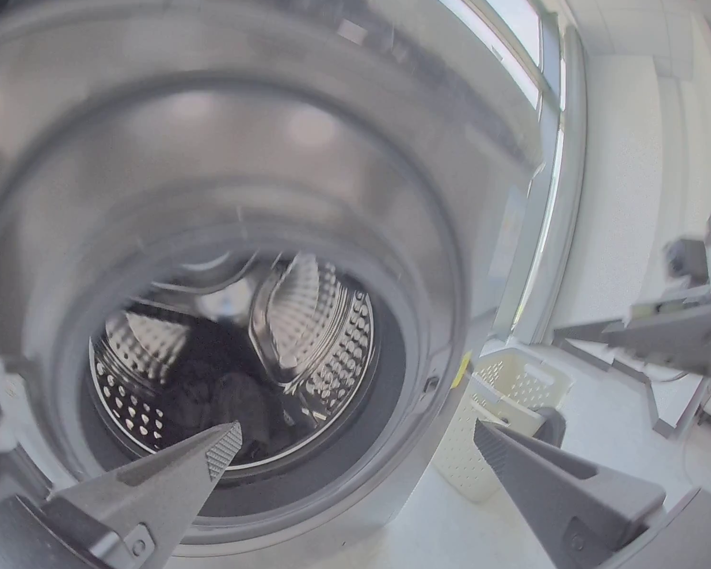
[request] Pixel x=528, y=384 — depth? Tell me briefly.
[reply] About 27.6 in from the camera.
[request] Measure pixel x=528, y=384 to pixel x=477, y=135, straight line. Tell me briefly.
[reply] Close to 33.7 in.
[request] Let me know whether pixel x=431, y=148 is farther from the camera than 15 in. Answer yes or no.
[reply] no
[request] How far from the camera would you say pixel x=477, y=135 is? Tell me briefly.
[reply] Estimated at 7.0 in.
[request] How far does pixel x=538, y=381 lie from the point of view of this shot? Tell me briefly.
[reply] It's about 26.6 in away.
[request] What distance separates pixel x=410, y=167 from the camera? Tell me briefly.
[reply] About 6.3 in from the camera.
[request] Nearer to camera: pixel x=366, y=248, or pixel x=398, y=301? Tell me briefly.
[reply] Looks like pixel x=366, y=248.
